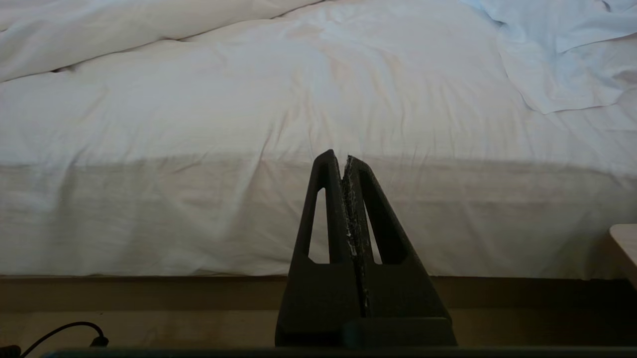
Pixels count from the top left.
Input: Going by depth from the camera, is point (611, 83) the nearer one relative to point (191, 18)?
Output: Yes
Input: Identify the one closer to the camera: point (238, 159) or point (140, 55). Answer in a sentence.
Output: Point (238, 159) is closer to the camera.
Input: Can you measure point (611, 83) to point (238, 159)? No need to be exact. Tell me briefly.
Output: 49 cm or so.
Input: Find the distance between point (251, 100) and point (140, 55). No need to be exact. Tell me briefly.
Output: About 26 cm.
